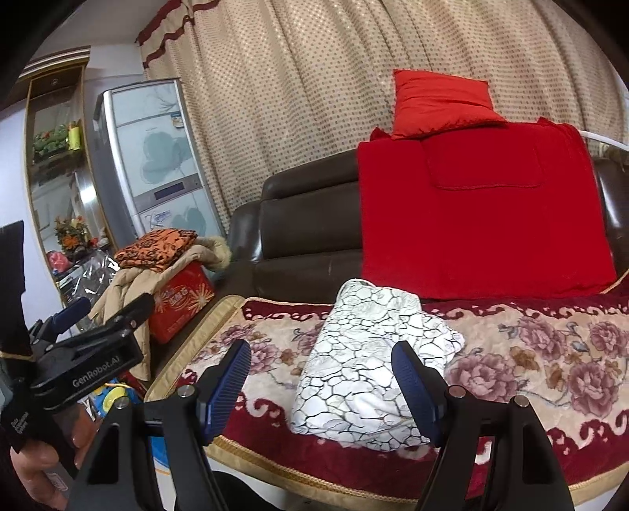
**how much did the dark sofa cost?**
i can't tell the sofa's price from a photo.

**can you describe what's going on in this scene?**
a gripper is reaching toward a dark leather sofa covered with a floral throw, with a black and white patterned cloth lying on it. a bright red cloth and a red cushion are on the backrest, and more folded fabrics sit by the armrest. behind it there are patterned curtains, a fridge-like cabinet with a floral design and a glass display case.

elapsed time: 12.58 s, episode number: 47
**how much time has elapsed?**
12.58 s have elapsed.

**Is it point (182, 119) or the red blanket located at (484, 220) that's closer to the camera?**
red blanket located at (484, 220)

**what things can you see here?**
sofa, floral throw, patterned white cloth, red cloth, red cushion, curtains, display case, gripper, a hand

**Estimate the true distance between the red cushion located at (440, 102) and the brown leather sofa located at (307, 228). Report lengths in centimeters. Just the number.**
68.4

